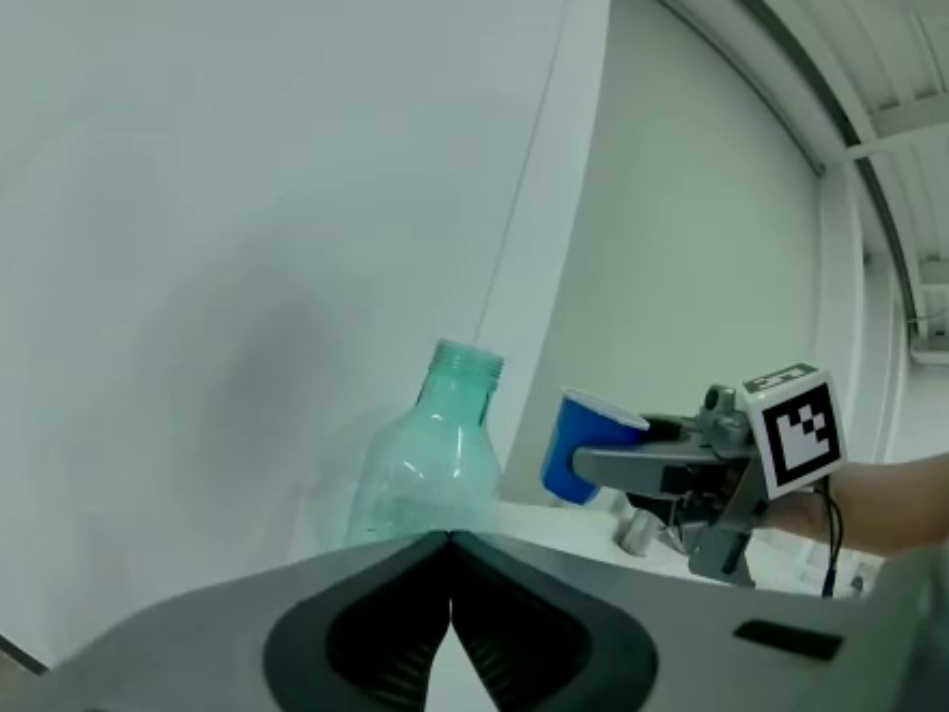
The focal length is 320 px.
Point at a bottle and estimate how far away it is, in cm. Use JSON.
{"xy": [433, 470], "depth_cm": 25.2}
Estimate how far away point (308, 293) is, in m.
0.36
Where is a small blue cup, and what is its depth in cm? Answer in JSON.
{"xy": [586, 420], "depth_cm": 21.8}
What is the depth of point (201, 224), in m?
0.32
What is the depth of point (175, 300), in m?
0.33
